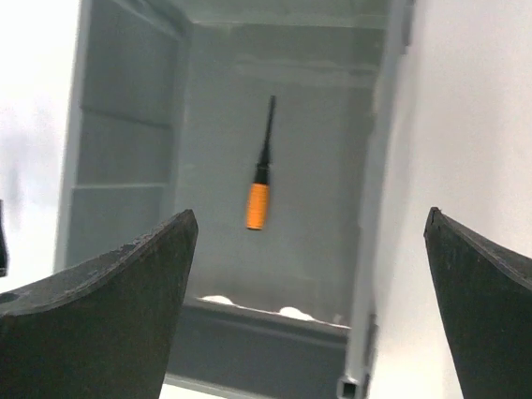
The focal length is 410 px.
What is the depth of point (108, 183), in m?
0.41
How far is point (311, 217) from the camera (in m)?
0.48
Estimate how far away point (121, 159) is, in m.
0.42
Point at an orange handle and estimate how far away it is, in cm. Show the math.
Location: (259, 190)
Edge pixels: (254, 230), (260, 183)
Apparent size = sqrt((260 - 254)^2 + (230 - 183)^2) = 47 px
True size ≈ 5.6 cm
Distance = focal length * true size / apparent size = 410 * 5.6 / 47 = 48.9 cm
